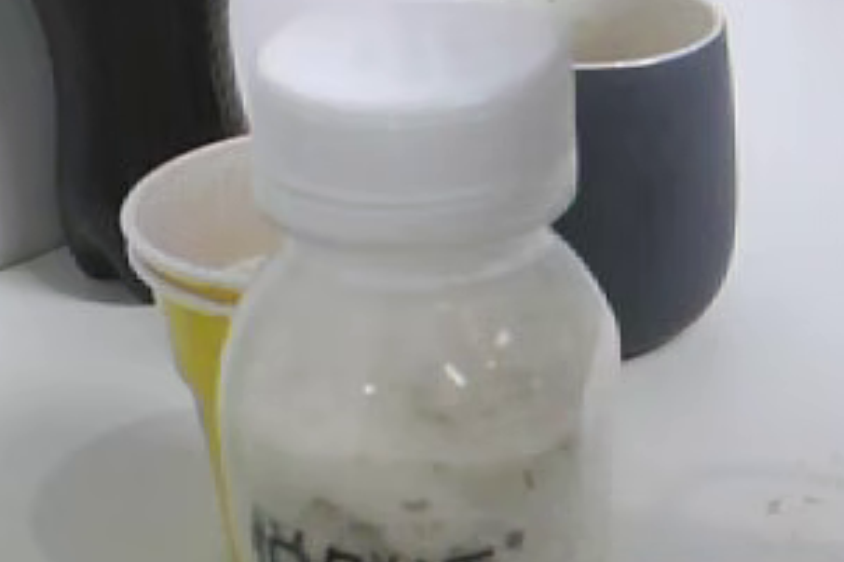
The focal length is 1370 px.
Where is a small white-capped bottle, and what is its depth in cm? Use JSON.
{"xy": [420, 378], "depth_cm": 16.5}
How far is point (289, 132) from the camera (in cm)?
15.6
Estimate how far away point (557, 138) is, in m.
0.16
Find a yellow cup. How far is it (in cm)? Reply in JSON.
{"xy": [188, 236], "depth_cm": 27.6}
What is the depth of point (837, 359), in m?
0.37
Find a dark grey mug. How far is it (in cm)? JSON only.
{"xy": [658, 141], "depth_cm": 34.5}
